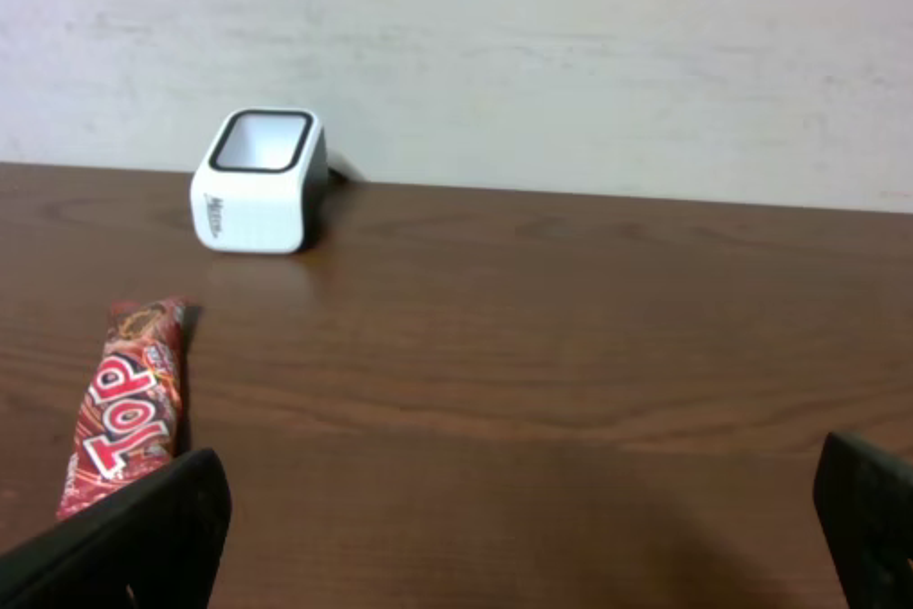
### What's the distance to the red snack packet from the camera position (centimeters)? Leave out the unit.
30.3

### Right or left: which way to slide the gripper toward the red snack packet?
left

